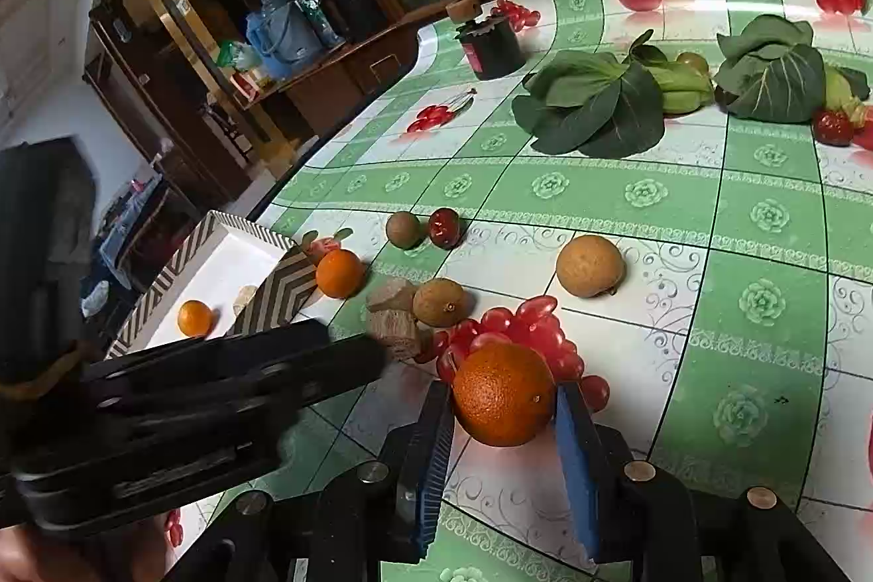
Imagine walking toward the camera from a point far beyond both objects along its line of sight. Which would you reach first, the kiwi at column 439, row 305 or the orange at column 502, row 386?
The kiwi.

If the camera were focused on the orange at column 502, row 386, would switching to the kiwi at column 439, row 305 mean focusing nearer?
No.

